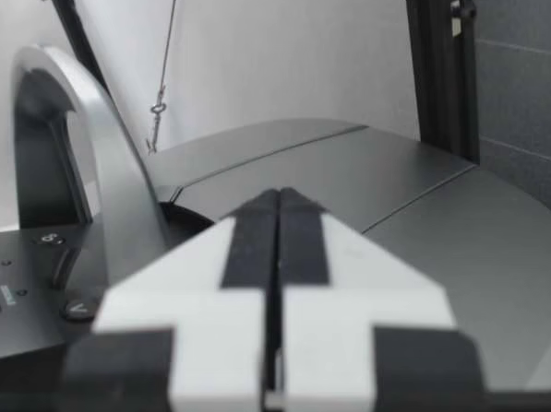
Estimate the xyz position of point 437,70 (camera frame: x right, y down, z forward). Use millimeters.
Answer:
(73, -61, 266)

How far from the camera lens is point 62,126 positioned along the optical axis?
201 millimetres

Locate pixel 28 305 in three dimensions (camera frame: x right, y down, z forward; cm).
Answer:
(-7.3, 2.9, 17.2)

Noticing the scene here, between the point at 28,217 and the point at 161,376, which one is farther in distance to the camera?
the point at 28,217

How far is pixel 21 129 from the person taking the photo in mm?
199

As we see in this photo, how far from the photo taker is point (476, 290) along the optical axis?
0.603ft

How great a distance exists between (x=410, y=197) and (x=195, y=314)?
0.169 m

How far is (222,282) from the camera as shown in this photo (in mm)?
76

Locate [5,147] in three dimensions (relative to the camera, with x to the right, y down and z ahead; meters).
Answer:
(-0.364, -0.079, 0.790)

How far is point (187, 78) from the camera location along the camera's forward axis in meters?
0.549

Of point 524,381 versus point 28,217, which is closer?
point 524,381

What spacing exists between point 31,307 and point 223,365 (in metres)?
0.130

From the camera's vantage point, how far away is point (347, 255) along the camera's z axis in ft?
0.272

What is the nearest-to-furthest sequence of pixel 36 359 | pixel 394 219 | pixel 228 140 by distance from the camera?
pixel 36 359, pixel 394 219, pixel 228 140

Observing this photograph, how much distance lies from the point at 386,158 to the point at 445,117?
43mm

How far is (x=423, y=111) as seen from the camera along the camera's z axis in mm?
282

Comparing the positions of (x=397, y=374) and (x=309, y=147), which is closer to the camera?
(x=397, y=374)

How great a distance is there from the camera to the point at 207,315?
6.8 cm

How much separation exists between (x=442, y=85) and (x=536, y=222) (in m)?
0.086

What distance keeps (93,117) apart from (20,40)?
2.198 ft

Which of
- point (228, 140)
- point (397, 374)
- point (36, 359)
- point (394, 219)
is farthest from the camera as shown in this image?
point (228, 140)

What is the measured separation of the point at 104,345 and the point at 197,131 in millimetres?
534

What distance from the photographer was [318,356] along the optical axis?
6.2cm
